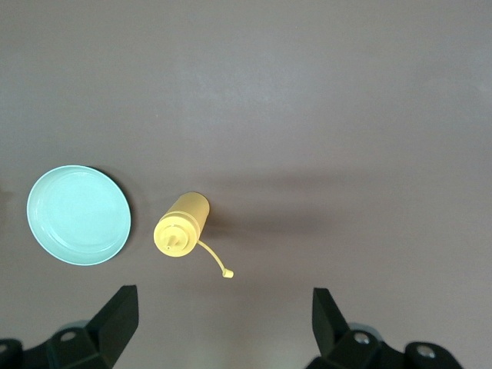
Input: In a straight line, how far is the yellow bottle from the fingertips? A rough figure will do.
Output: approx. 10 in
